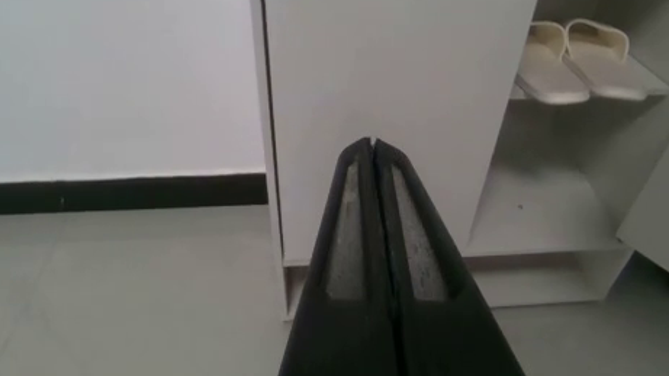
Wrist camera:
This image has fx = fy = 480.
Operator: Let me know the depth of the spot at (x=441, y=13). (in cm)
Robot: 43.6
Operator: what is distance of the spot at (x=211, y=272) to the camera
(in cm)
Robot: 82.8
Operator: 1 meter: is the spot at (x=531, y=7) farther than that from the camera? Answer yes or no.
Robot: No.
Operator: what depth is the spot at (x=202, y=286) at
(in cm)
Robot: 80.6
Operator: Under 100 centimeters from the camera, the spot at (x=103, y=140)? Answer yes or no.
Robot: Yes.
